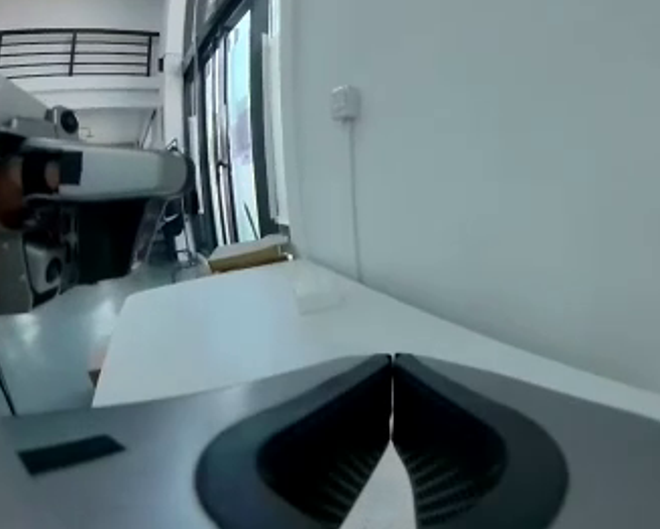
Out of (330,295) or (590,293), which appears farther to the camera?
(330,295)

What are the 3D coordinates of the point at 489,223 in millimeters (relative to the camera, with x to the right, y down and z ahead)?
(304, -74, 527)

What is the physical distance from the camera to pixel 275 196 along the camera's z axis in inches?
81.65

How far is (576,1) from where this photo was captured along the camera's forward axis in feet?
0.861

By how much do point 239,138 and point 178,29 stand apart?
112.04 inches

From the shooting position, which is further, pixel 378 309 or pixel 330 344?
pixel 378 309

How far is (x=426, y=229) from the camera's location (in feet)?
2.177

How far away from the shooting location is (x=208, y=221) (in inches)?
138.07

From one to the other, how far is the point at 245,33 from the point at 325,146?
1.899 m

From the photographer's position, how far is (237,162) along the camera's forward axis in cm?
247.4

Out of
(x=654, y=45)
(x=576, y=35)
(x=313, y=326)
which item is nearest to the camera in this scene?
(x=654, y=45)

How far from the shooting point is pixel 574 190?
1.238ft

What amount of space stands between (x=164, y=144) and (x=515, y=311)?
4.671 meters

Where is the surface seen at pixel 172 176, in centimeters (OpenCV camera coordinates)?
(-9.5, -4.8, 17.2)

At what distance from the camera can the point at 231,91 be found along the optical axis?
2343 mm

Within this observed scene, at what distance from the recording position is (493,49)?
41.0 cm

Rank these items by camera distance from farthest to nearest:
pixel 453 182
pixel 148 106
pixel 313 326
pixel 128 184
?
pixel 148 106, pixel 313 326, pixel 453 182, pixel 128 184

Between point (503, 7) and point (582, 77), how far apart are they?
0.205 metres

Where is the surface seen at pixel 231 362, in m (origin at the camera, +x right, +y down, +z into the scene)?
(-0.171, 0.168, 0.531)

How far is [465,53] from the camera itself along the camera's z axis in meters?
0.458

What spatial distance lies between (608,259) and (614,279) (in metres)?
0.036

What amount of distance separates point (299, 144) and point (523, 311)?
0.880 metres

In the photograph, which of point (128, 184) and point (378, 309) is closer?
point (128, 184)
